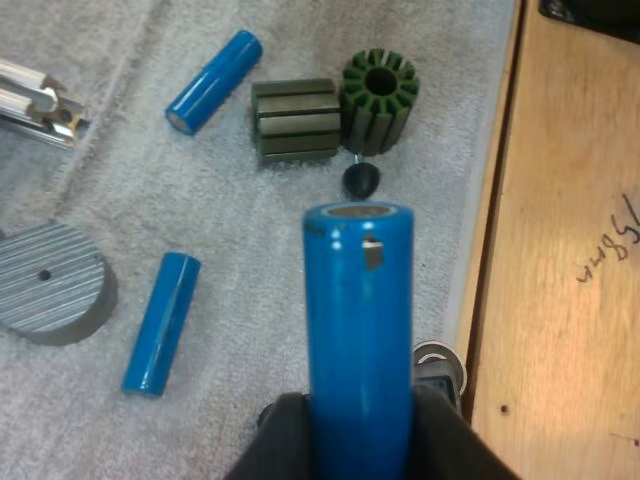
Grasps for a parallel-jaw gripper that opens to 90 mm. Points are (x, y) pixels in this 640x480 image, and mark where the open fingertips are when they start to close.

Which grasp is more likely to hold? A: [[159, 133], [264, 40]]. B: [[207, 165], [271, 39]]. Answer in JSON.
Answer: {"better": "A", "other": "slips"}

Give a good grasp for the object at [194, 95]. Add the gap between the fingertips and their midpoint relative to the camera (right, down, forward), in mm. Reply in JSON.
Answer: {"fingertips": [[171, 147], [256, 31]], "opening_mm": 89, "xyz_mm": [-64, -90, 336]}

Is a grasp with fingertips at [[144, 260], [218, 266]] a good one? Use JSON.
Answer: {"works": true}

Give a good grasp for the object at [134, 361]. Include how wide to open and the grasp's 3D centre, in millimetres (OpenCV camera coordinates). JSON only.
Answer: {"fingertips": [[128, 421], [190, 238]], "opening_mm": 90, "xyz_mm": [-80, 34, 286]}

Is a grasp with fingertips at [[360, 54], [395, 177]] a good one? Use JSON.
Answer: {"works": true}

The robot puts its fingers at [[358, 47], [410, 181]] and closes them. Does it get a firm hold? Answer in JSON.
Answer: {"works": true}

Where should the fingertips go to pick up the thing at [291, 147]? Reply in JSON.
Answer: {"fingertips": [[321, 68], [364, 178]]}

